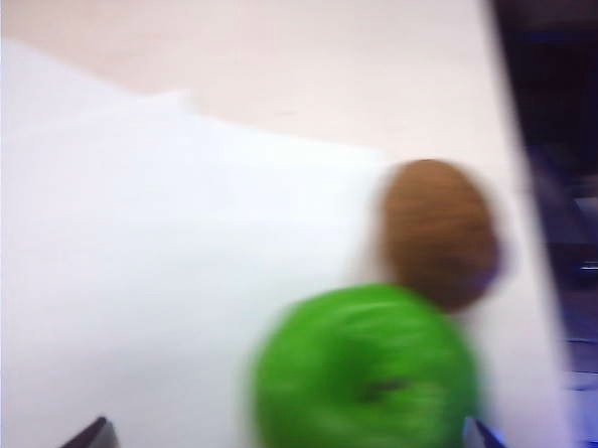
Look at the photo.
need to line the fingers up with the brown kiwi, which way, left or right?
(A) right
(B) left
-> A
What is the current distance between the fingertips and the apple?
(A) 4.3 centimeters
(B) 9.5 centimeters
(C) 20.9 centimeters
(D) 2.0 centimeters
-> A
how much further does the gripper need to advance to be level with the brown kiwi
(A) 17.3 centimeters
(B) 8.2 centimeters
(C) 5.6 centimeters
(D) 11.9 centimeters
-> B
